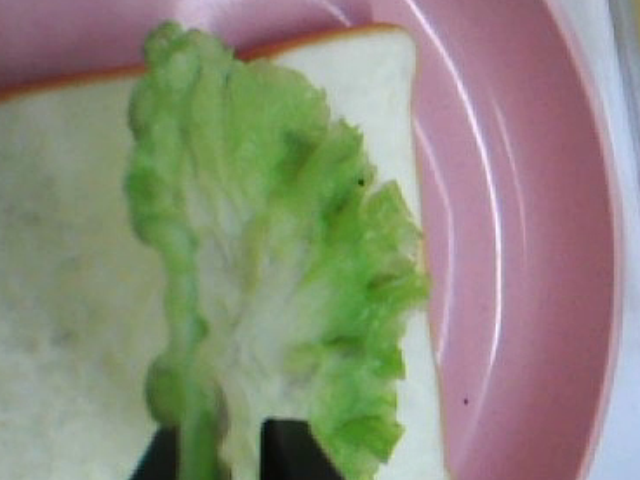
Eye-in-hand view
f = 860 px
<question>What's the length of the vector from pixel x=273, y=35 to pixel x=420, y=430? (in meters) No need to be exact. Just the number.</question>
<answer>0.09</answer>
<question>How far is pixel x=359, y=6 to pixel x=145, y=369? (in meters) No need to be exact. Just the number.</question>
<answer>0.09</answer>
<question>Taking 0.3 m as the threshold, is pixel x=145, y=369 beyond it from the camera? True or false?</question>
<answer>false</answer>
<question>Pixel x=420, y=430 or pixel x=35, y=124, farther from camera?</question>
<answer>pixel x=420, y=430</answer>
